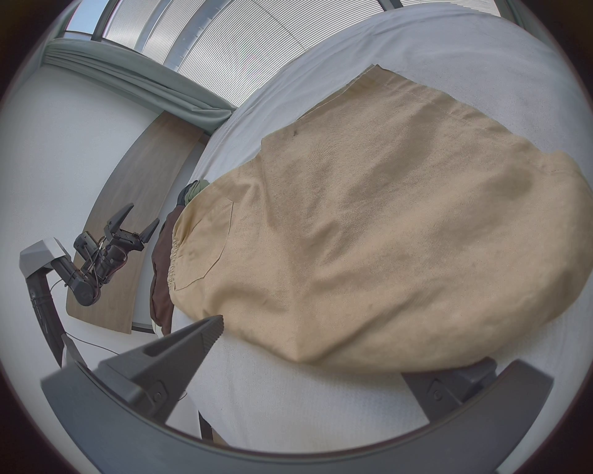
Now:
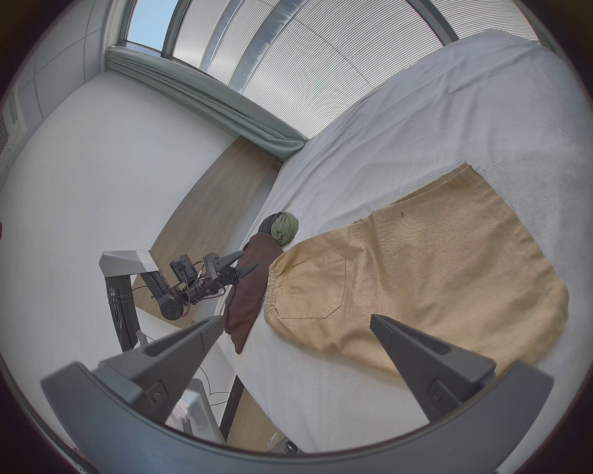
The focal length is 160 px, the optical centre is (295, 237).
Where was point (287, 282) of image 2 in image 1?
[186, 249]
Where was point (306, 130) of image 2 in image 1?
[237, 100]
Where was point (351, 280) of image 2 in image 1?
[233, 223]
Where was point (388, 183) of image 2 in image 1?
[290, 115]
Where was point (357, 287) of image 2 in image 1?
[235, 229]
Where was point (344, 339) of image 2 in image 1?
[214, 301]
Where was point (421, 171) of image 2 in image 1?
[325, 93]
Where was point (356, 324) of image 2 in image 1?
[224, 276]
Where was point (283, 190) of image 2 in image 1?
[205, 160]
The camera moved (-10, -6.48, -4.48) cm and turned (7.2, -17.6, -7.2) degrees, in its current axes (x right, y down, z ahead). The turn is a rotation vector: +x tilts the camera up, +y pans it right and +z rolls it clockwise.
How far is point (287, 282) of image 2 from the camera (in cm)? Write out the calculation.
In image 1: (186, 249)
Lens distortion: too large to triangulate
Estimated depth ≈ 36.1 cm
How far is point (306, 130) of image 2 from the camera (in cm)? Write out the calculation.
In image 1: (237, 100)
Lens distortion: too large to triangulate
Estimated depth ≈ 115.9 cm
